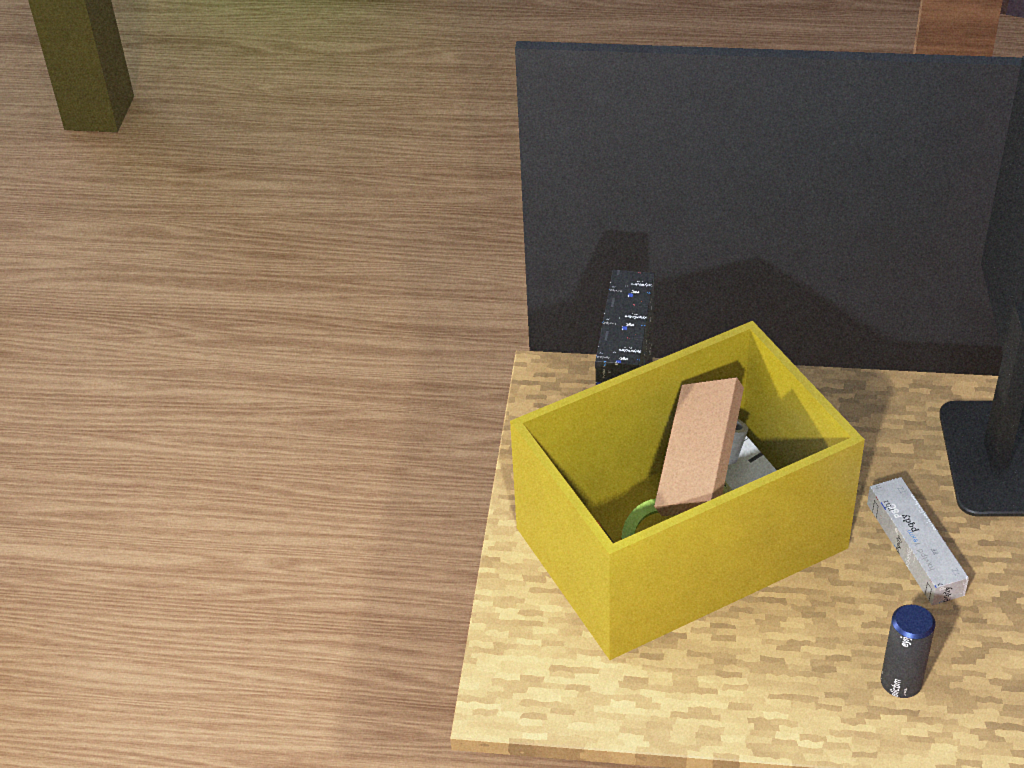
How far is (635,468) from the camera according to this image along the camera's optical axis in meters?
2.452

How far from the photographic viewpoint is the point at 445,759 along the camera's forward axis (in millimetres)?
3234

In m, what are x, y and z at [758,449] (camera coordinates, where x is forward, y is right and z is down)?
(2.493, 0.357, 0.095)

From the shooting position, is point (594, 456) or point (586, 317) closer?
point (594, 456)

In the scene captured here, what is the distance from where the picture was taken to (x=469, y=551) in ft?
11.763

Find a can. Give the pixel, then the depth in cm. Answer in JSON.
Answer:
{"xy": [907, 650], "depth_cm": 212.7}

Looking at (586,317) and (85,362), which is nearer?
(586,317)

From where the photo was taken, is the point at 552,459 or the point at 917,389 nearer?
the point at 552,459

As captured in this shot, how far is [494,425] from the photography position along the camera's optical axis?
383.7 cm

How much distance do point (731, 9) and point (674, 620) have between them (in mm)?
3051

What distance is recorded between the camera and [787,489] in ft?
7.242

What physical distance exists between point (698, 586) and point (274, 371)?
1931 millimetres

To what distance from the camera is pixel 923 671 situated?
217.0cm

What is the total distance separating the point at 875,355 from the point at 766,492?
78.2 cm

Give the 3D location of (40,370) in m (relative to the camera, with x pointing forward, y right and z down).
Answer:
(4.022, -1.100, -0.032)

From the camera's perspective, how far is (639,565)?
215.4 cm

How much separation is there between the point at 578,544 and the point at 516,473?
17.4cm

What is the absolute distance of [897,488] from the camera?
7.867ft
